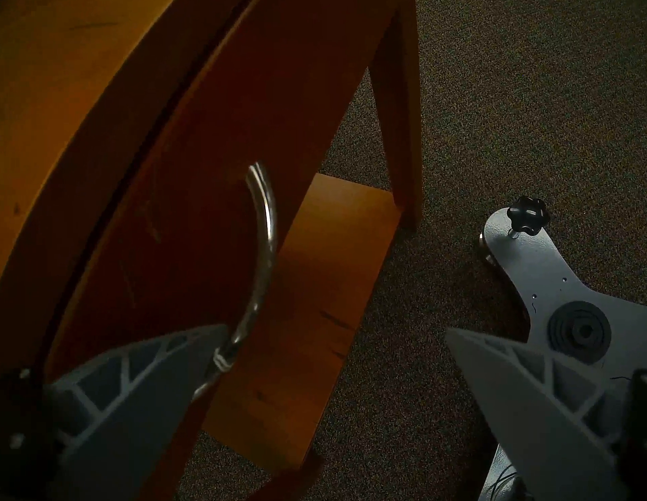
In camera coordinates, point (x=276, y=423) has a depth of 521 mm.
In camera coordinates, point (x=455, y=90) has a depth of 738 mm.
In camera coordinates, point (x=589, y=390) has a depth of 62 mm.
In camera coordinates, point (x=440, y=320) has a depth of 600 mm.
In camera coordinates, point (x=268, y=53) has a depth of 116 mm.
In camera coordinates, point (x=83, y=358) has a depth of 86 mm.
